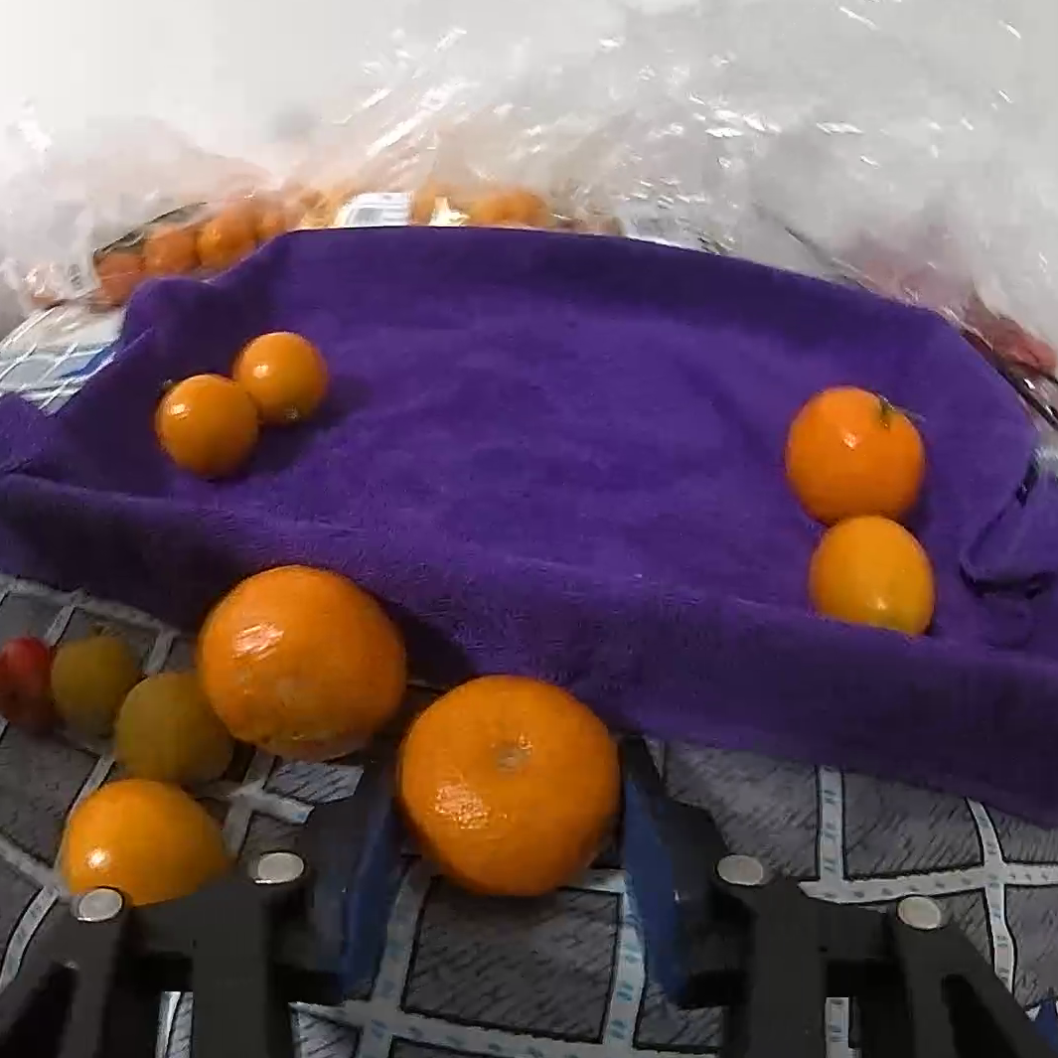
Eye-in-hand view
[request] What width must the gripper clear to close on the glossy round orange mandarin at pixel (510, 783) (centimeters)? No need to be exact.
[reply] The width across the glossy round orange mandarin at pixel (510, 783) works out to 4 cm.
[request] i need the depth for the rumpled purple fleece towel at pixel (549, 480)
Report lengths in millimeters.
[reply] The range from the camera to the rumpled purple fleece towel at pixel (549, 480) is 179 mm.
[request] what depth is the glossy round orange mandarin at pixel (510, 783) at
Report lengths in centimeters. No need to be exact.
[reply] The camera is separated from the glossy round orange mandarin at pixel (510, 783) by 10 cm.
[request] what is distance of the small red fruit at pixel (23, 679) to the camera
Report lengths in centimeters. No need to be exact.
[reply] The distance from the camera to the small red fruit at pixel (23, 679) is 12 cm.
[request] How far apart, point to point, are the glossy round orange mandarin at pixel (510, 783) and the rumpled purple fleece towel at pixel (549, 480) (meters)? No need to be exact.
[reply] The segment joining the glossy round orange mandarin at pixel (510, 783) and the rumpled purple fleece towel at pixel (549, 480) has a length of 0.11 m.
